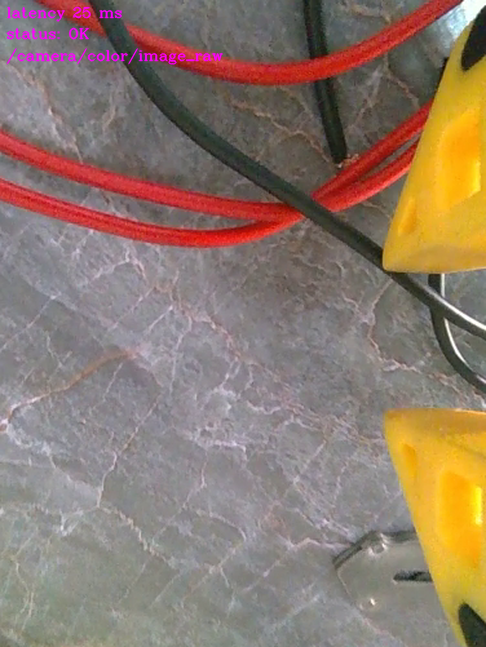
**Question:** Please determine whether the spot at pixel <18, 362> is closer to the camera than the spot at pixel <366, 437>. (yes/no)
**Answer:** Yes

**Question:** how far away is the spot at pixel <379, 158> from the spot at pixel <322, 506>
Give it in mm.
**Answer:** ~91 millimeters

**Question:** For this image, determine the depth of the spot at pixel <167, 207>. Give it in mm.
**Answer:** ~98 millimeters

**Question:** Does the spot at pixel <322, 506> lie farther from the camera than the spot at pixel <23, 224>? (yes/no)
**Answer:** Yes

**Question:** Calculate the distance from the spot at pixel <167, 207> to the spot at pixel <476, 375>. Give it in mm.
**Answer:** ~88 millimeters

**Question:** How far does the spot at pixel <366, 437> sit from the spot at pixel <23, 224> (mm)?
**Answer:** ~95 millimeters

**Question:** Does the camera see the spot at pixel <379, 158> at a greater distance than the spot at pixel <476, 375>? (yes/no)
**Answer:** No

